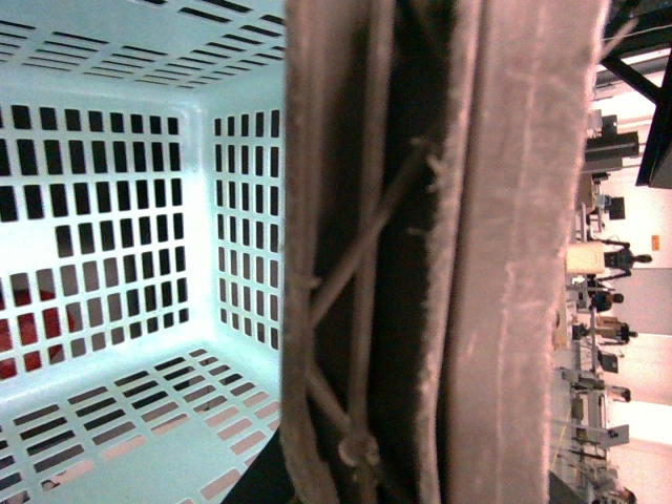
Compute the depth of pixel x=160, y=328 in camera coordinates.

8.9 cm.

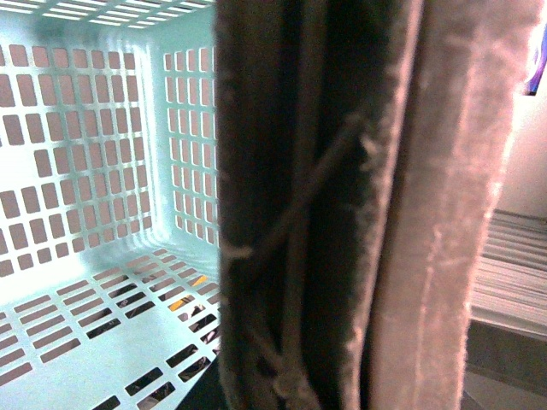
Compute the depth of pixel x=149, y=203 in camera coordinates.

34.6 cm.

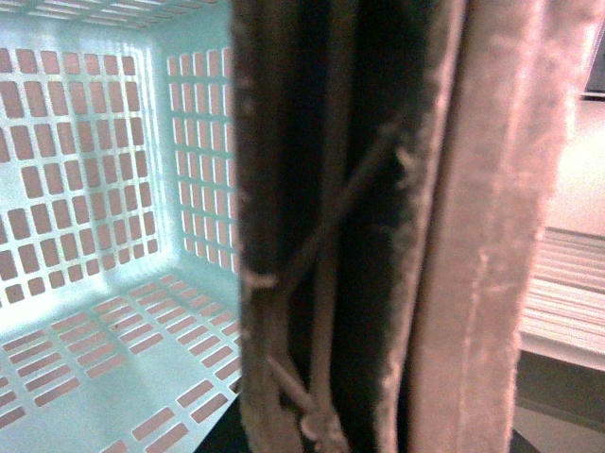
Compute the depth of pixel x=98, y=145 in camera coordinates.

28.6 cm.

